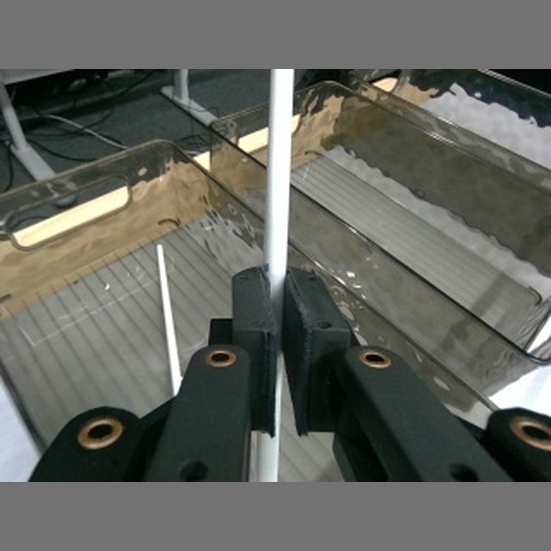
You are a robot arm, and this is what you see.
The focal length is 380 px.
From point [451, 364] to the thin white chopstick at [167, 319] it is 18 centimeters.
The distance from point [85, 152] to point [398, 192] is 138 centimeters.
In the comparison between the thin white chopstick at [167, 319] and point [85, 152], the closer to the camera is the thin white chopstick at [167, 319].
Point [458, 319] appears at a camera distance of 21 centimeters.
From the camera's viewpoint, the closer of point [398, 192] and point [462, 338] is point [462, 338].
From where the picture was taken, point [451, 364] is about 23 centimeters away.
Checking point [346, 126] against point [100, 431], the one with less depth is point [100, 431].
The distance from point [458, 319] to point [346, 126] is 26 centimeters.
